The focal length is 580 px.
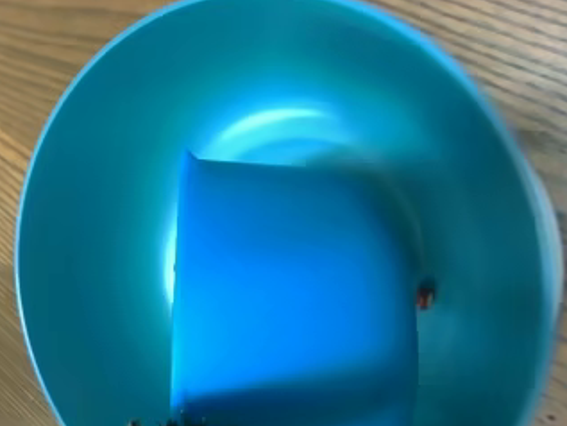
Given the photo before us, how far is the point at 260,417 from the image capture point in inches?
3.98

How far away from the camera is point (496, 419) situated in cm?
15.2

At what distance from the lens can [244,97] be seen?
0.725 feet

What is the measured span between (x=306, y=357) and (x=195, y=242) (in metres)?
0.029

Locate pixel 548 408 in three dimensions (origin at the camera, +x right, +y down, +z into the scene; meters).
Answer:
(0.098, 0.074, 0.232)

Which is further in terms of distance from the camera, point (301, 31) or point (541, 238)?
point (301, 31)

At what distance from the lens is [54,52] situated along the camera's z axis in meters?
0.316

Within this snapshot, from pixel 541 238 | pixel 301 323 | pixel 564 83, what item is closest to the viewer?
pixel 301 323

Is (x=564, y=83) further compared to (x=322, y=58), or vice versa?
(x=564, y=83)

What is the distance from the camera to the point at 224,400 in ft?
0.327

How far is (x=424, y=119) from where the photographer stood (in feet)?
0.602

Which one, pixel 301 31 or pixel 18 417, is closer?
pixel 301 31

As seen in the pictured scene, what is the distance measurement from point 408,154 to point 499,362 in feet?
0.238

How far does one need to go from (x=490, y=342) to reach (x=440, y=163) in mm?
56

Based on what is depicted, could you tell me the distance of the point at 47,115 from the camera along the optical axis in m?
0.319

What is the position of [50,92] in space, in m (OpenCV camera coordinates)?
(-0.132, -0.069, 0.318)

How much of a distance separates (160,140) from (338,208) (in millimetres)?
127

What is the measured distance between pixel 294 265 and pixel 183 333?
0.024m

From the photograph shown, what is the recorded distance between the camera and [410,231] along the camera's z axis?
0.691ft

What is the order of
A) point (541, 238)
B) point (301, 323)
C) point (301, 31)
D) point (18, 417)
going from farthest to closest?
1. point (18, 417)
2. point (301, 31)
3. point (541, 238)
4. point (301, 323)

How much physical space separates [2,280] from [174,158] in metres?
0.175

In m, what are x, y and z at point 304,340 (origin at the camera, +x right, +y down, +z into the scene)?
(0.004, 0.023, 0.105)

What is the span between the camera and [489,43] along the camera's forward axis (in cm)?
23.9
